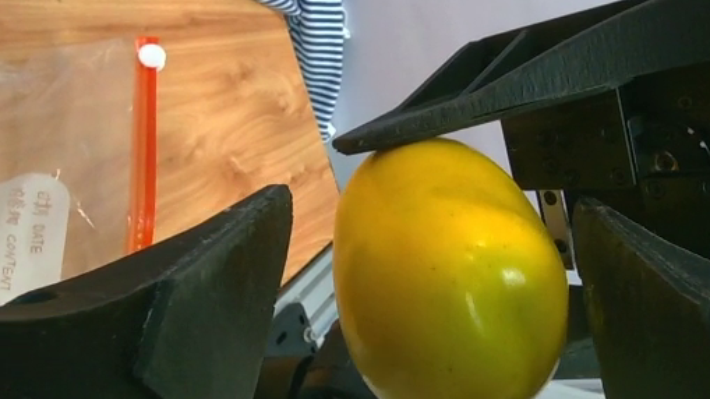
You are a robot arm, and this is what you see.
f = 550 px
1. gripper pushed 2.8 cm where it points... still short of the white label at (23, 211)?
yes
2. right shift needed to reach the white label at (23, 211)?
no
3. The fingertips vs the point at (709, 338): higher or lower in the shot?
higher
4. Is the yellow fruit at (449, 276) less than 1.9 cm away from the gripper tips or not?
no
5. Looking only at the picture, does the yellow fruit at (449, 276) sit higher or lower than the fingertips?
lower
